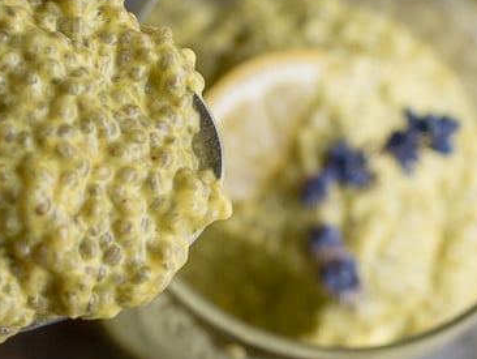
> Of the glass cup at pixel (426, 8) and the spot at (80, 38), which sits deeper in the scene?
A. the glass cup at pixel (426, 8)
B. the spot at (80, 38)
A
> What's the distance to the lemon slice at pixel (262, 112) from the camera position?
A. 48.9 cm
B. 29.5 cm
B
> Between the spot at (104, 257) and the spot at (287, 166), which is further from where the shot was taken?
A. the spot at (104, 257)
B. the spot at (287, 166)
B
